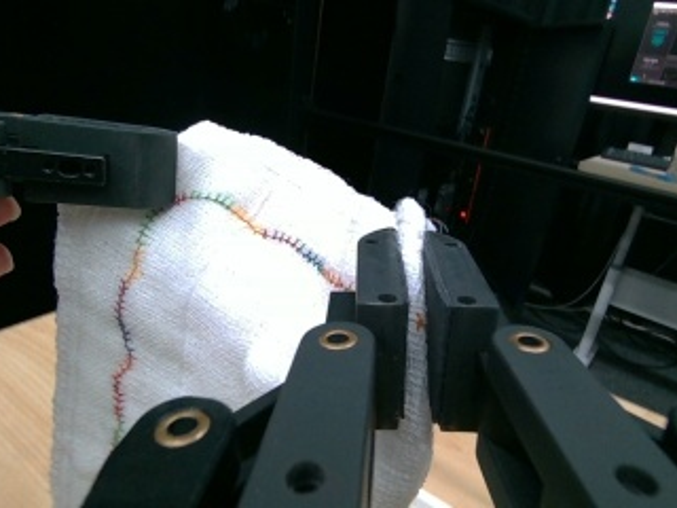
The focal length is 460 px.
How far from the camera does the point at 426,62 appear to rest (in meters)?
1.494

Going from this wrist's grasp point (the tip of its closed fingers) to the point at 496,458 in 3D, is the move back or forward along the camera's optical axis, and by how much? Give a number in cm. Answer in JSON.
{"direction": "back", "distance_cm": 4.3}

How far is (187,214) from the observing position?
0.147 meters

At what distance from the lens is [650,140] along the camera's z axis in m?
1.657

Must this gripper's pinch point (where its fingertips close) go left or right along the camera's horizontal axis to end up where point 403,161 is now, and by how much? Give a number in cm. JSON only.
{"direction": "right", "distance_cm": 21.1}

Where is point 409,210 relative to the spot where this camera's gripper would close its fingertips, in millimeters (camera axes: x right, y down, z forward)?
(2, -18, 6)

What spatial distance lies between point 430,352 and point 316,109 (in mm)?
1469

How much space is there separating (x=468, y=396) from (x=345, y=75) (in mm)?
1504

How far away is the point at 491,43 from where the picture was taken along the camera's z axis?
1.836 meters

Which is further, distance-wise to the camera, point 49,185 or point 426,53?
point 426,53

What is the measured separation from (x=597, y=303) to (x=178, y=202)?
1669 millimetres

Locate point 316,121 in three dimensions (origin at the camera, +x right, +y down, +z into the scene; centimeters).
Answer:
(-6.9, -42.6, 149.1)

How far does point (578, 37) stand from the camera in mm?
1413

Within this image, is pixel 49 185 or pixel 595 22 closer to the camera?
pixel 49 185

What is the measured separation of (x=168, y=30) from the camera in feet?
3.945

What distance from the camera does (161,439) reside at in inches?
2.07

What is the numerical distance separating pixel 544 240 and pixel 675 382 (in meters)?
0.712

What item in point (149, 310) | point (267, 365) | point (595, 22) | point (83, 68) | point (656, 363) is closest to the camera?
point (267, 365)

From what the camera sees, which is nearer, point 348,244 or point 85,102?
point 348,244

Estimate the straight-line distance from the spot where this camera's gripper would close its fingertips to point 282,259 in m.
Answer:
0.042

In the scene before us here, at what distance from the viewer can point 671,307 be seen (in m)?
1.413

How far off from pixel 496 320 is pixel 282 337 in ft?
0.220

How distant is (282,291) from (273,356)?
1.9cm

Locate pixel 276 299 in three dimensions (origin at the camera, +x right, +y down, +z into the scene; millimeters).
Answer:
(-17, 13, 131)

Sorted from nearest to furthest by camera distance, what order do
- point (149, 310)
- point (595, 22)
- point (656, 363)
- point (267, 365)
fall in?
point (267, 365) → point (149, 310) → point (595, 22) → point (656, 363)

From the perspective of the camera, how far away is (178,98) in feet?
4.204

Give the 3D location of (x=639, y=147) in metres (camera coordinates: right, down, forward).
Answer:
(0.948, -0.336, 1.376)
